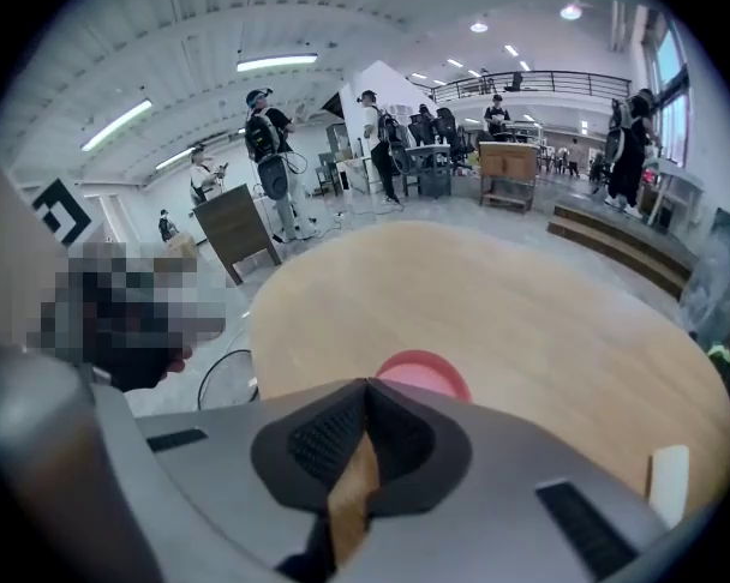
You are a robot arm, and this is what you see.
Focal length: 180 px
lens-to-spot at (508, 221) distance (m): 1.43
the spot at (519, 294) camera depth (m): 0.21
depth of the spot at (252, 266) (m): 1.67
z offset the spot at (452, 150) from the spot at (220, 338) (m): 1.38
the spot at (490, 331) distance to camera (m): 0.18
the spot at (501, 233) z-depth (m): 1.27
the spot at (220, 338) to the spot at (508, 221) dist (m): 2.54
